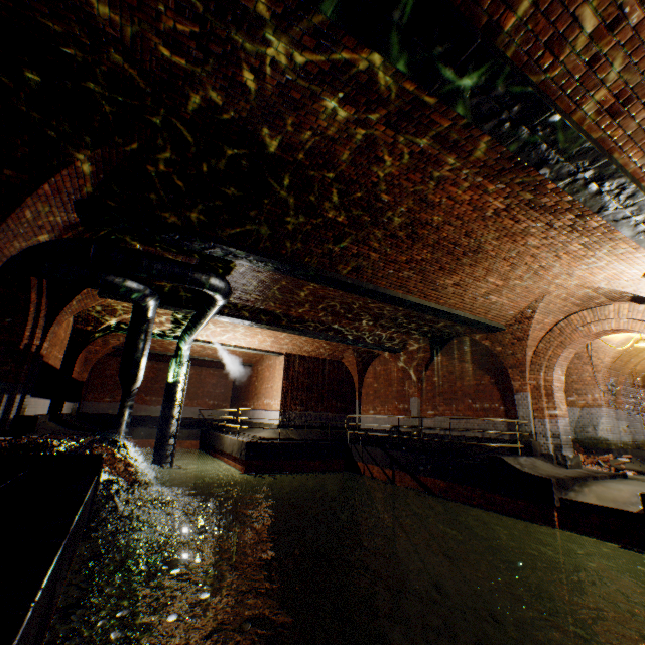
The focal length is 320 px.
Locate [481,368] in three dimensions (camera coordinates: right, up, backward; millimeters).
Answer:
(6279, -1814, -12758)

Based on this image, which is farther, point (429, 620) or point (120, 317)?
point (120, 317)

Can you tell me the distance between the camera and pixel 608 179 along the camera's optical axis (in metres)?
4.35

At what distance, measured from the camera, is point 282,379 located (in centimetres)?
1711

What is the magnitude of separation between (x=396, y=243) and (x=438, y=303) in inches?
130

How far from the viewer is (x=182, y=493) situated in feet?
66.6

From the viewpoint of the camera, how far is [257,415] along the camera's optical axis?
63.5ft

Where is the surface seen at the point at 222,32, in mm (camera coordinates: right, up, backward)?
(-997, 2881, -3207)

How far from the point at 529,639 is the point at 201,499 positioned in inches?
630

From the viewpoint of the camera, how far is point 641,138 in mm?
3959

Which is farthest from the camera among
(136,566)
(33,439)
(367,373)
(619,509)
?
(367,373)

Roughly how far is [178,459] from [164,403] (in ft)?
28.7

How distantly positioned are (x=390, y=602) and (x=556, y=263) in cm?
1167

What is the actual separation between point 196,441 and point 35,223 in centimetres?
1902

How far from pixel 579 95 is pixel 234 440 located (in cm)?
1528

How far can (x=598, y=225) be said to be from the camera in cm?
561

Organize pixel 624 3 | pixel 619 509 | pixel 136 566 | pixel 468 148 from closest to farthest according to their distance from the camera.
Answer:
pixel 624 3 < pixel 468 148 < pixel 619 509 < pixel 136 566

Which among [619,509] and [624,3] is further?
[619,509]

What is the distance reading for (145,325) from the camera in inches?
373

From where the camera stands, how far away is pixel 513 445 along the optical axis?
1011 centimetres

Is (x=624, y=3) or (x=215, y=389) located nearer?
(x=624, y=3)

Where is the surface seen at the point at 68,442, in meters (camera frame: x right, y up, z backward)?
(-6.44, -3.05, -8.16)

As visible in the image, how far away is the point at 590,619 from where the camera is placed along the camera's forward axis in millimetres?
7125
